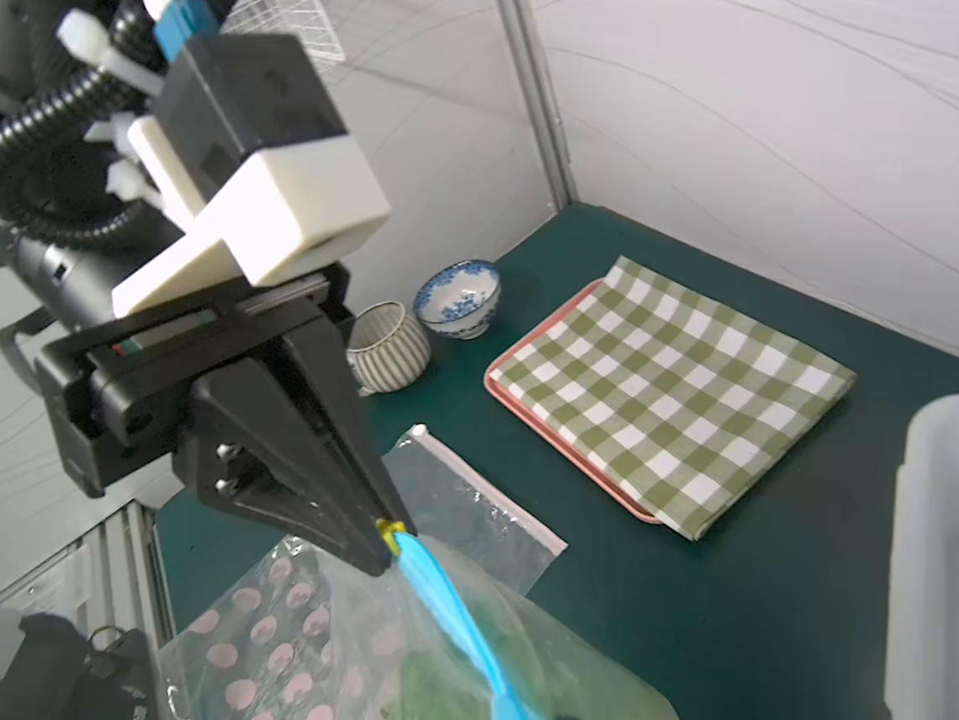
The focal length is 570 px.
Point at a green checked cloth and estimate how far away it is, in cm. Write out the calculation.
Pixel: (668, 394)
Endpoints: (587, 474), (729, 307)
Size in the image = √((729 − 587)² + (474 − 307)²) = 219 px
Real size ≈ 23.7 cm
Depth = focal length × real size / size in the image = 570 × 23.7 / 219 = 61.7 cm
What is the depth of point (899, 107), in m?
0.45
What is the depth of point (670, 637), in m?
0.44
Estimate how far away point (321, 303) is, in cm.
20.9
